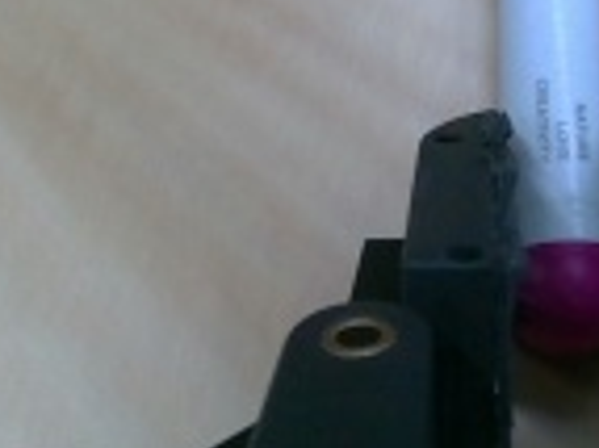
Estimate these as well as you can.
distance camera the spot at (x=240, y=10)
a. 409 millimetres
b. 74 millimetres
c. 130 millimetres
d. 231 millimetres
c
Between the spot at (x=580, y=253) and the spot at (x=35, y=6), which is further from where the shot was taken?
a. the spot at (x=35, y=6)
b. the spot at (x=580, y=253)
a
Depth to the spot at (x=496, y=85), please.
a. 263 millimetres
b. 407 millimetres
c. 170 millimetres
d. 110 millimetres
d
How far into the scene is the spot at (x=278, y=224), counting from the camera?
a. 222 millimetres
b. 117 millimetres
b
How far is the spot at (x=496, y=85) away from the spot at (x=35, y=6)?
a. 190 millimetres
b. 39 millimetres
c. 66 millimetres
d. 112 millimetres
c
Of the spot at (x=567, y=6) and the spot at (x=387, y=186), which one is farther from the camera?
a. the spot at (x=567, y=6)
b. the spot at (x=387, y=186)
b
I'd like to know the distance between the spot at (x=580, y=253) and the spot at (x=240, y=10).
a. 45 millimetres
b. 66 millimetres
b
